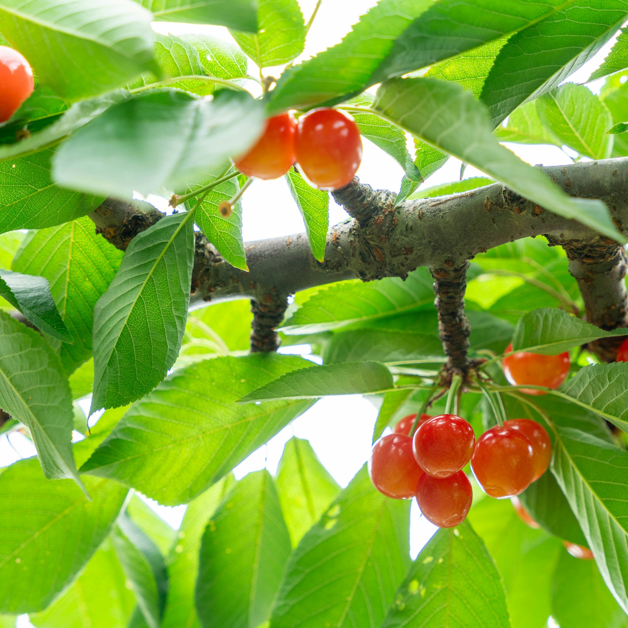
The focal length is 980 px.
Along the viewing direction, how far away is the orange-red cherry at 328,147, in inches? 9.9 in
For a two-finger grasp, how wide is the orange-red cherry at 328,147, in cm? 2.1 cm
